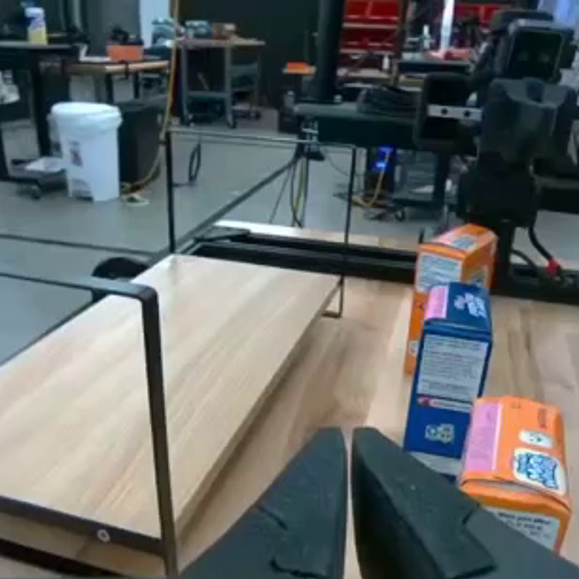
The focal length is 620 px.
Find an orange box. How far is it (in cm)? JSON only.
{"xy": [511, 464], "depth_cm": 24.2}
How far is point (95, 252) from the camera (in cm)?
325.8
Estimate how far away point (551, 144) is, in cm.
50.4
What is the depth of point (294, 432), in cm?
46.7
